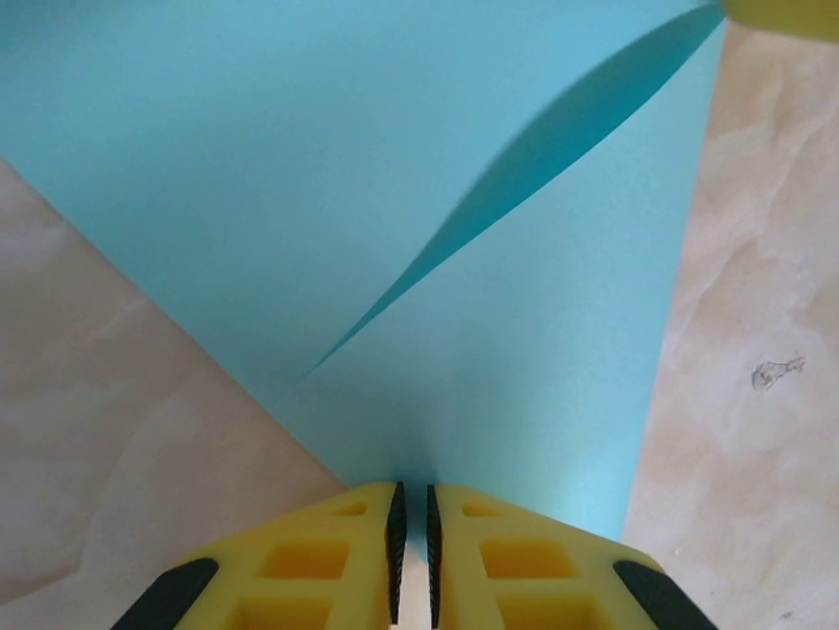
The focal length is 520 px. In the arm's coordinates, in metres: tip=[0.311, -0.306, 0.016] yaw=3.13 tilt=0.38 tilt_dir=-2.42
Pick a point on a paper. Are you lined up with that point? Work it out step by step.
Paper: pixel (272, 156)
Where the gripper would land: (413, 503)
Offset right in the picture: about -0.023 m
Offset up in the picture: about 0.061 m
Picture right, in the arm's axes = (cos(yaw), sin(yaw)) = (cos(3.13), sin(3.13)) = (-1.000, 0.012)
Picture up, in the arm's axes = (-sin(yaw), cos(yaw)) = (-0.012, -1.000)
Move = offset right * picture right + offset up * picture up = -0.023 * (-1.000, 0.012) + 0.061 * (-0.012, -1.000) = (0.022, -0.061) m
Target = tip + move = (0.311, -0.306) + (0.022, -0.061) = (0.333, -0.367) m
Length of the move = sqrt(0.022^2 + (-0.061)^2) = 0.065 m
Lined up (within 0.02 m)? 0.065 >= 0.02, so no
